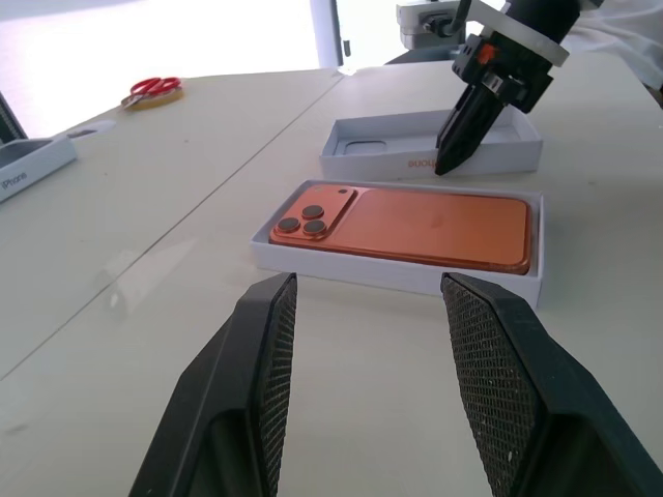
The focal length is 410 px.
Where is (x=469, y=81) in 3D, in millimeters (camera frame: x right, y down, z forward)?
(98, -122, 291)

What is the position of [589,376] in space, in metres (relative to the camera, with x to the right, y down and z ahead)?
(0.040, 0.020, 0.062)

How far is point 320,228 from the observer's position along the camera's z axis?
0.870ft

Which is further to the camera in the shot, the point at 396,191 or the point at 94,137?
the point at 94,137

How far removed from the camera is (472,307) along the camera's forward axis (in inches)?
3.32

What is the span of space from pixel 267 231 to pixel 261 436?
23.1 cm

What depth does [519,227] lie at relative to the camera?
0.782 feet

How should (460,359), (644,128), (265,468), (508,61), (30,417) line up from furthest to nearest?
(644,128) > (508,61) > (30,417) > (460,359) > (265,468)

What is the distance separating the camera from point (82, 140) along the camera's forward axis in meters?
0.602

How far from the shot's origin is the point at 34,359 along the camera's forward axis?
243 millimetres

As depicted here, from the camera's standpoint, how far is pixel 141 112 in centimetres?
68.8

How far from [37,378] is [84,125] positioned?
22.61 inches

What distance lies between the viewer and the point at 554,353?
0.213ft

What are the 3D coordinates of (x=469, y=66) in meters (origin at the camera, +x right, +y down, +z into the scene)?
(0.096, -0.129, 0.283)

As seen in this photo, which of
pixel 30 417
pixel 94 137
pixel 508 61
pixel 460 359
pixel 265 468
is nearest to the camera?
pixel 265 468

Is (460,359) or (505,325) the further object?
(460,359)

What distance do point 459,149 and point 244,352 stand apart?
294 mm

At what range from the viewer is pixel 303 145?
45.0 cm

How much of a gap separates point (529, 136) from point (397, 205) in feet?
0.520

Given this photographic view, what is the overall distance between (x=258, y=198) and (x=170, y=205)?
3.40 inches

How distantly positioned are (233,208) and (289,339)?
284 mm

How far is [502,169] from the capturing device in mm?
330

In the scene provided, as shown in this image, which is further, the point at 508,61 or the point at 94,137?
the point at 94,137
